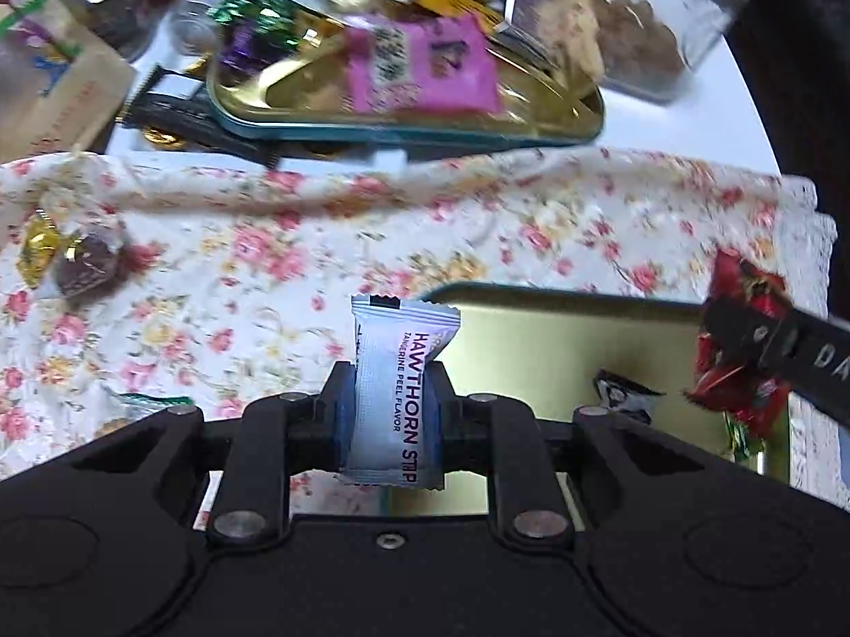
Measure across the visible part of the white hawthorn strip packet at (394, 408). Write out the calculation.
Real size ≈ 5.1 cm
Opposite edges: (386, 485), (407, 300)
Size in pixels = √((407 - 386)² + (485 - 300)²) = 186 px
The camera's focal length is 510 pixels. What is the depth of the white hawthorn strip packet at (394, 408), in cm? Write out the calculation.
Distance from the camera = focal length × real size / size in pixels = 510 × 5.1 / 186 = 14.0 cm
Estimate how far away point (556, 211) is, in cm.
36.9
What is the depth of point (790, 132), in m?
0.684
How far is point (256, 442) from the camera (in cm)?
8.2
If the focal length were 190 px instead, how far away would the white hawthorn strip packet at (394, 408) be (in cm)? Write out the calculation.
Distance from the camera = focal length × real size / size in pixels = 190 × 5.1 / 186 = 5.2 cm
